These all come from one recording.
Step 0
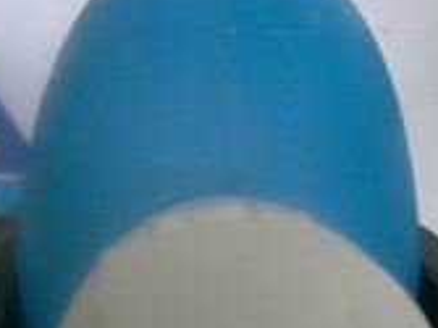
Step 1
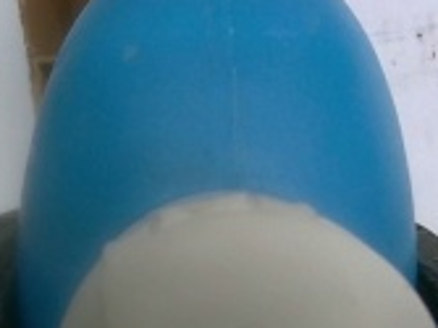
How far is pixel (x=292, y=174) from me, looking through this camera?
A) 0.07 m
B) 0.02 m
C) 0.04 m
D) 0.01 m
A)
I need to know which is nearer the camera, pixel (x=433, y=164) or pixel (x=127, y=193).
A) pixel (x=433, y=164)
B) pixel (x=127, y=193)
B)
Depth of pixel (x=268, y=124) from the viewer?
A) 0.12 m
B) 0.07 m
B)
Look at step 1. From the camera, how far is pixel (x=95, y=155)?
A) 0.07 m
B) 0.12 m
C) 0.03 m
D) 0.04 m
A)
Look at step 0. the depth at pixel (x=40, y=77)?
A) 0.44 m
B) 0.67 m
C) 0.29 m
A)
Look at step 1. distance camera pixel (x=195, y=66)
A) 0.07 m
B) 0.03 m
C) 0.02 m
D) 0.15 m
A)
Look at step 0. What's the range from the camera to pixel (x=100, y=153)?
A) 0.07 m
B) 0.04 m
A)
